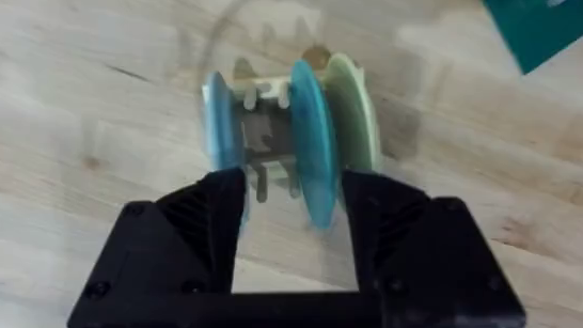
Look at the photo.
[INFO] distance from camera to pixel (565, 274): 387 mm.
[INFO] Euclidean distance pixel (511, 246) to pixel (570, 213): 60 mm.
[INFO] sensor-to-dish rack at (264, 139) distance: 325 mm.
[INFO] camera-to-pixel (511, 246) distance: 374 mm.
[INFO] pixel (570, 213) camera range: 364 mm.
[INFO] pixel (499, 143) camera range: 339 mm.
